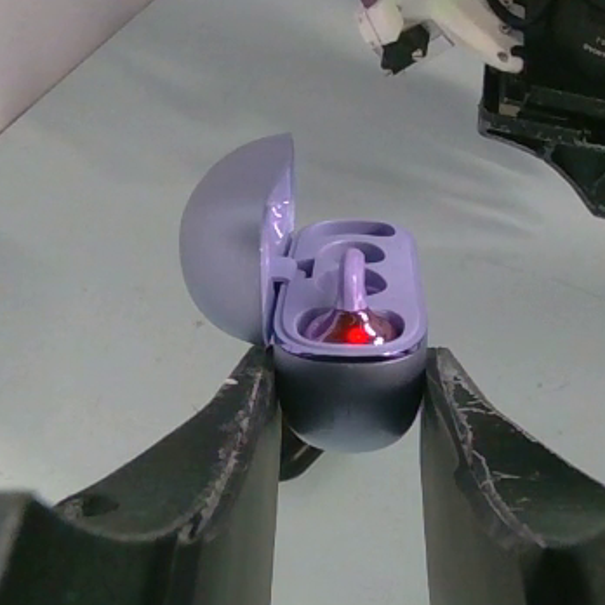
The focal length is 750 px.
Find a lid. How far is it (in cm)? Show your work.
Position in the image: (235, 230)
Edges: (179, 239), (287, 239)
Size in pixels = 287 - 179 = 108 px
Actual size ≈ 1.8 cm
Distance from the camera = focal length * actual size / size in pixels = 750 * 1.8 / 108 = 12.5 cm
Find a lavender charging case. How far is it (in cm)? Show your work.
Position in the image: (261, 268)
Edges: (220, 163), (415, 415)
Size in pixels = sqrt((415 - 220)^2 + (415 - 163)^2) = 319 px
Actual size ≈ 5.7 cm
Distance from the camera = focal length * actual size / size in pixels = 750 * 5.7 / 319 = 13.4 cm
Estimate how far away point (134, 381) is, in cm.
46.0
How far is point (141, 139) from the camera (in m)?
0.565
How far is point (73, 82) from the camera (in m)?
0.605
